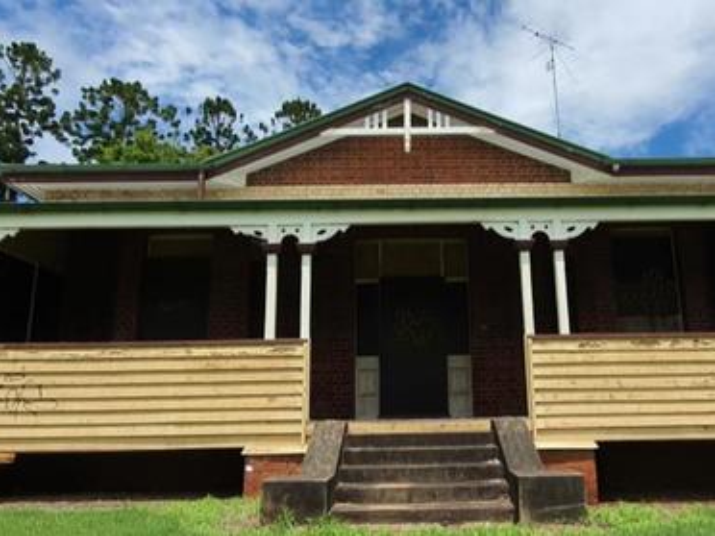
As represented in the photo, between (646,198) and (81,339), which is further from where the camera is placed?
(81,339)

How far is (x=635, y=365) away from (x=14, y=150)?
4229 cm

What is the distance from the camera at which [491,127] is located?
11061mm

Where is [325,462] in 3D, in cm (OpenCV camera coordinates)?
(-32, 203, 734)

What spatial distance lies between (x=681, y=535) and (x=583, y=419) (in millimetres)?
2073

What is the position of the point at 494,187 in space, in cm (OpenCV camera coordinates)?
(221, -130, 1096)

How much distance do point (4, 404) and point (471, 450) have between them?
17.7 feet

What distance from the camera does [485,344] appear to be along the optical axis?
33.4 ft

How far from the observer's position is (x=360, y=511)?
21.9 ft

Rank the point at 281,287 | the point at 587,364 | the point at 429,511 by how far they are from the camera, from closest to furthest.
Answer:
the point at 429,511 → the point at 587,364 → the point at 281,287

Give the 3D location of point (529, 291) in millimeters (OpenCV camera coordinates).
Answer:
(2074, 277, 8179)

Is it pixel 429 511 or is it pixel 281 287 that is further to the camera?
pixel 281 287

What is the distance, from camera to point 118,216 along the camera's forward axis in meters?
8.89

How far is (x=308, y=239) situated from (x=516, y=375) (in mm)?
3787

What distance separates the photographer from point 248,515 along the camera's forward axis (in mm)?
7158

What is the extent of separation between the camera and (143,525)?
6.81 m

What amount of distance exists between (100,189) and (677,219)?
8656 millimetres

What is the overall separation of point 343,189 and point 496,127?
267 cm

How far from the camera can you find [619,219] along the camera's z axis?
831cm

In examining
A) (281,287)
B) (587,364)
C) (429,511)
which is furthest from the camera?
(281,287)

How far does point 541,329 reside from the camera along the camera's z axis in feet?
33.2

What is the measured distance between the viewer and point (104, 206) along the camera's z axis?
8833 mm

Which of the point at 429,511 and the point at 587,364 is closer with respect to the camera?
the point at 429,511
